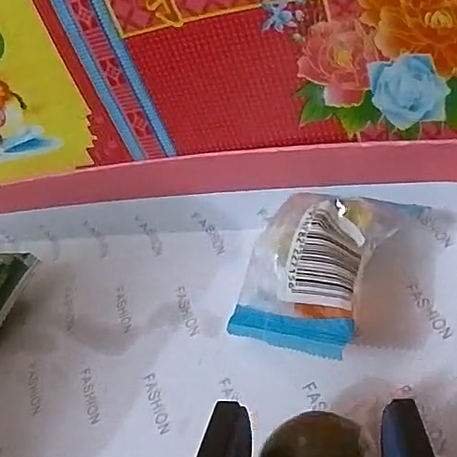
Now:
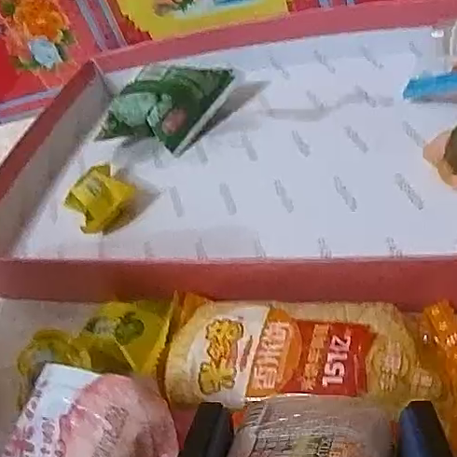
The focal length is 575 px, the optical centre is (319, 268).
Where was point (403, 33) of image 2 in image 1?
[248, 196]
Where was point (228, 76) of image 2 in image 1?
[19, 265]
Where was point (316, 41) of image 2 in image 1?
[133, 205]
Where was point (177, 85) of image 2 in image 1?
out of view
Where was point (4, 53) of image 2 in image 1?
out of view
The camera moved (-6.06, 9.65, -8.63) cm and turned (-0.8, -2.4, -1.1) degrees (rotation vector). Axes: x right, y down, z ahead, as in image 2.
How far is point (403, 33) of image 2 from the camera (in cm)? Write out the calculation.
In image 1: (248, 196)
Lens distortion: too large to triangulate
Depth ≈ 28.6 cm
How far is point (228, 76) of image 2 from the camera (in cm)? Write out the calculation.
In image 1: (19, 265)
Lens distortion: too large to triangulate
Depth ≈ 29.3 cm
